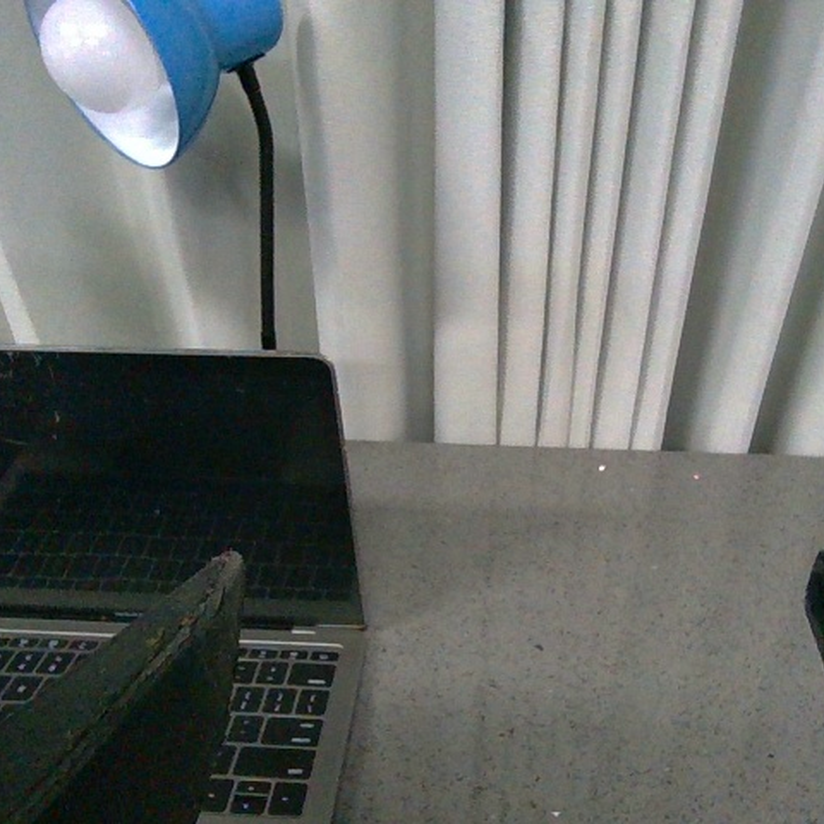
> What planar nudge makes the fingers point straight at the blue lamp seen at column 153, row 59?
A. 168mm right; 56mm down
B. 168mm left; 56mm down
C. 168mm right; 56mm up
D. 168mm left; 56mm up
D
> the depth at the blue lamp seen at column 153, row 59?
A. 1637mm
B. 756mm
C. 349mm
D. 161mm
C
